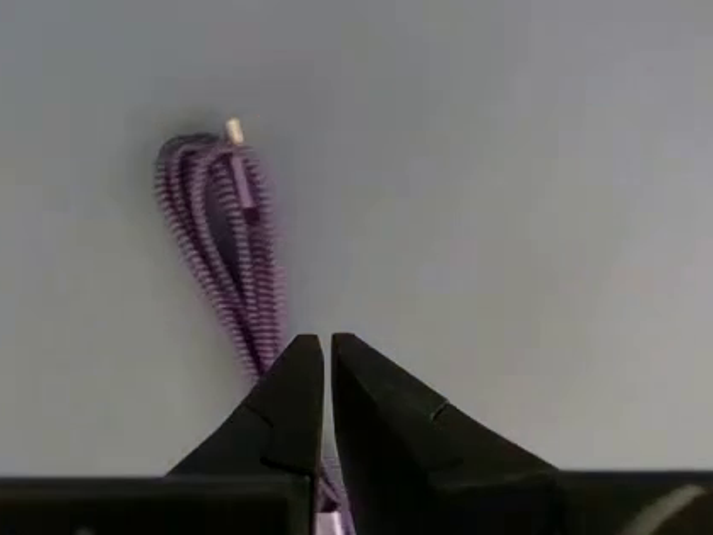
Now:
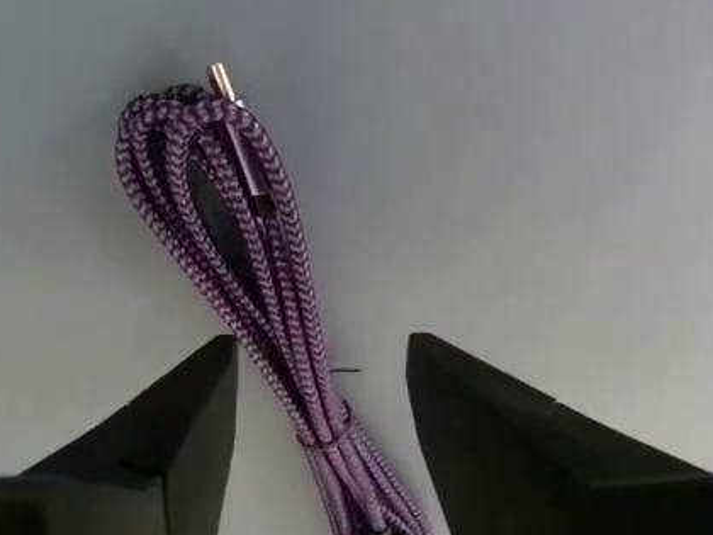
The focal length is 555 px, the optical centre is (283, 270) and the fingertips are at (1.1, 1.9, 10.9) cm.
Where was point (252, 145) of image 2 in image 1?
[250, 171]
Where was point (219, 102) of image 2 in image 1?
[232, 142]
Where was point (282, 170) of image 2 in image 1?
[268, 189]
